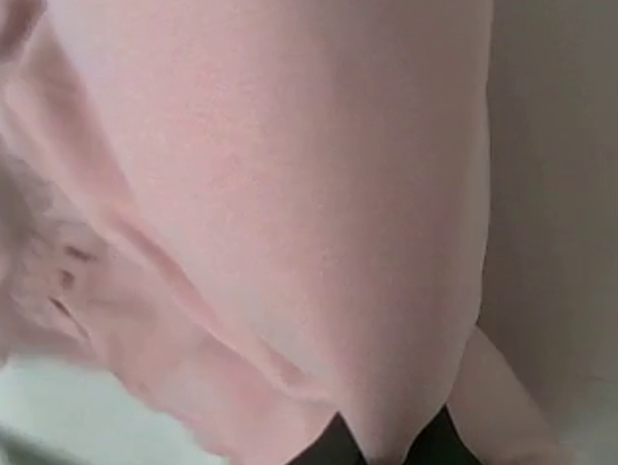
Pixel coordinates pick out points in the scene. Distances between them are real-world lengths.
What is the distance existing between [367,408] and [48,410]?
55.9cm

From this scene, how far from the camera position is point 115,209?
27.1 centimetres

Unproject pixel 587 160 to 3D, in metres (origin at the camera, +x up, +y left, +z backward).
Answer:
(0.020, -0.076, -0.205)

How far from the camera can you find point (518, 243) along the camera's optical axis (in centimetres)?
23.3

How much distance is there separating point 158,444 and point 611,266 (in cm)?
36.3

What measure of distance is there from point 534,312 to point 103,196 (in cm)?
14.7

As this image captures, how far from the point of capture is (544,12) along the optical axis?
0.20 metres

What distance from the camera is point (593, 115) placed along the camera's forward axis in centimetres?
19.8

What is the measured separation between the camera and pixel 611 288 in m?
0.21

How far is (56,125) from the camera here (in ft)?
0.90

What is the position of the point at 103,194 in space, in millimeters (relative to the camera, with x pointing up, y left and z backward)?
(12, 66, -270)

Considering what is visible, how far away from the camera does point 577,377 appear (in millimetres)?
236

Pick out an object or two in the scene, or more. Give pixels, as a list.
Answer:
- trousers (298, 109)

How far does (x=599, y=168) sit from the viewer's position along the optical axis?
0.20 m
